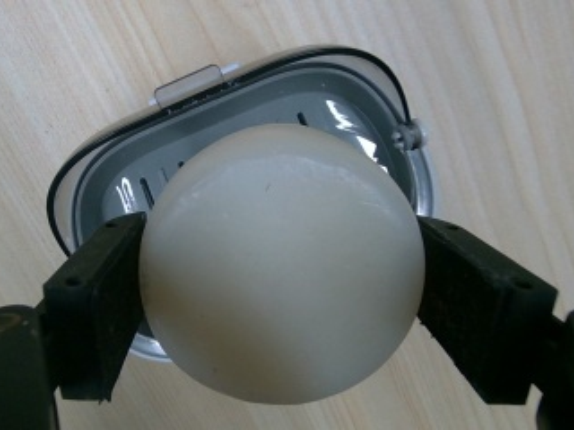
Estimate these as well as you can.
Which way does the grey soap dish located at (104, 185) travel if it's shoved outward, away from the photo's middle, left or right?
Left.
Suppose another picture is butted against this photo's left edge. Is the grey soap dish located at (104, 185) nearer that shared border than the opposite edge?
Yes.
